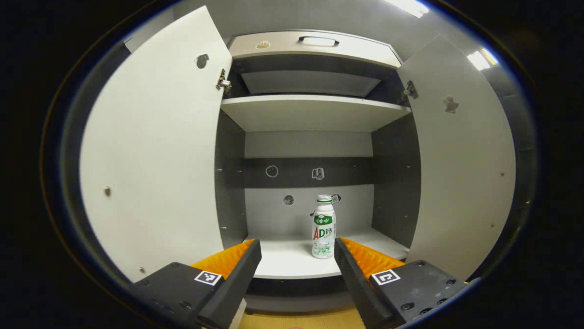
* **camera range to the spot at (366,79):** 42cm
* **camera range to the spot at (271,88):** 53cm
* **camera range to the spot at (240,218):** 48cm
